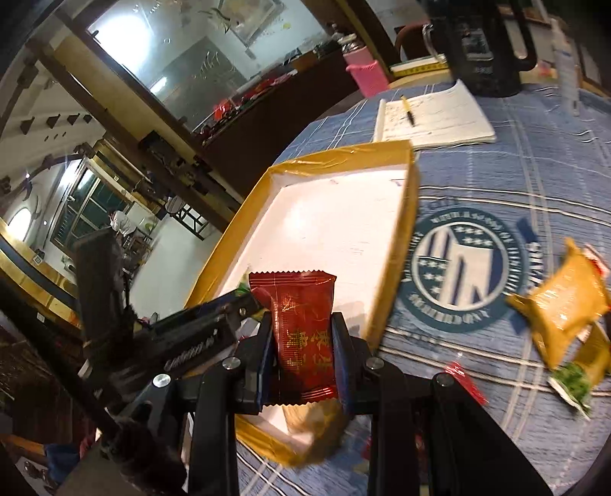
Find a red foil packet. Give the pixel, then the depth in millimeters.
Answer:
(302, 328), 107 mm
